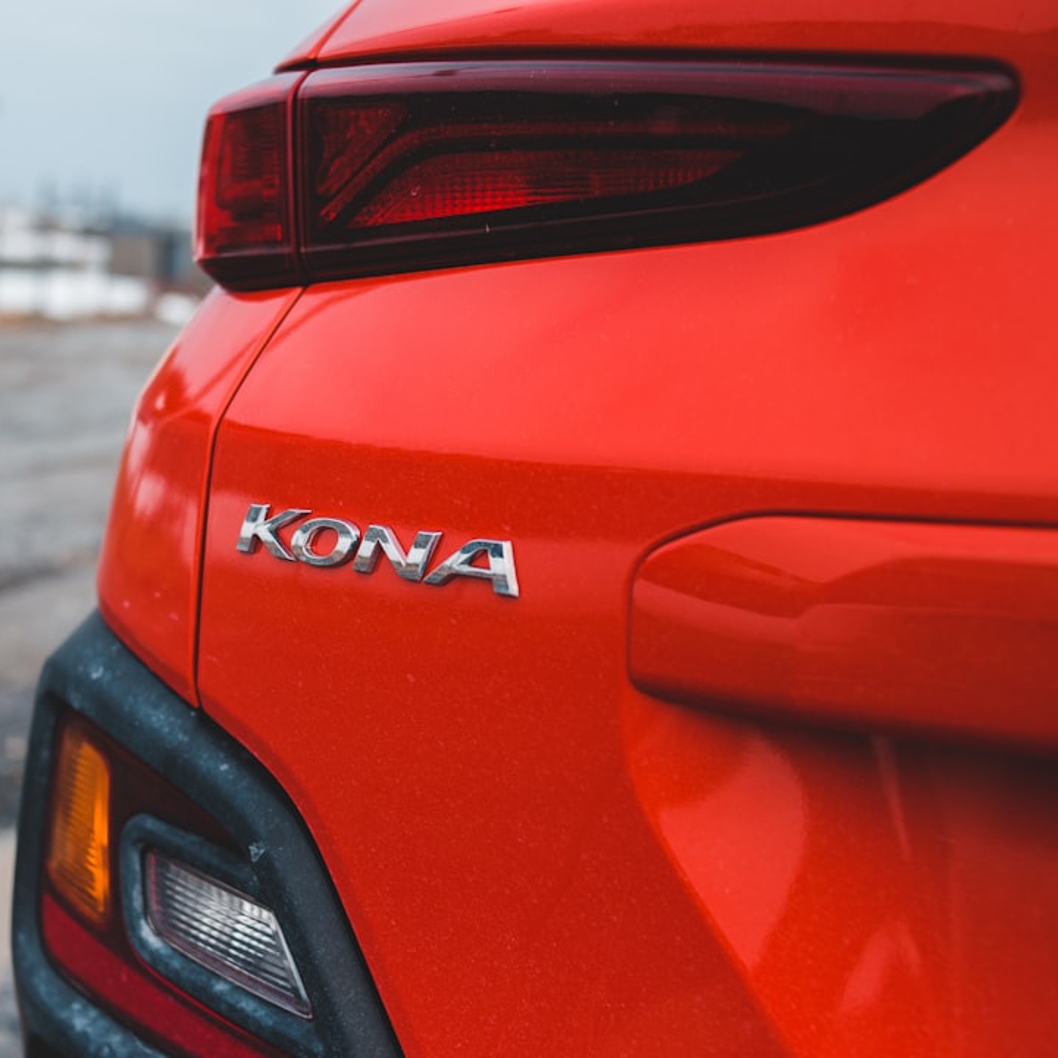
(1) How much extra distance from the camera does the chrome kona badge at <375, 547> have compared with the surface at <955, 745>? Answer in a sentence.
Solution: In this image, the chrome kona badge at <375, 547> is behind the surface at <955, 745> by roughly 0.129 m.
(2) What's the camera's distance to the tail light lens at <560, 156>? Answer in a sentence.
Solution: The tail light lens at <560, 156> lies at roughly 0.949 m from the camera.
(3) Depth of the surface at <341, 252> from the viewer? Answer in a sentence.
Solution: The picture puts the surface at <341, 252> at a depth of 1.020 m.
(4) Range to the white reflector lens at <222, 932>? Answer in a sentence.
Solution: The white reflector lens at <222, 932> sits 1.056 m from the camera.
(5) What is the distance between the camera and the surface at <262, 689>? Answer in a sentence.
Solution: Seen from the camera, the surface at <262, 689> lies at a depth of 1.009 m.
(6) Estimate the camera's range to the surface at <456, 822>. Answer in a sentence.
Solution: The distance between the lens and the surface at <456, 822> is 0.942 m.
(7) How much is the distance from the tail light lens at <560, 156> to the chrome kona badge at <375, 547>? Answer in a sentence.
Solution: The direct distance between the tail light lens at <560, 156> and the chrome kona badge at <375, 547> works out to 0.214 m.
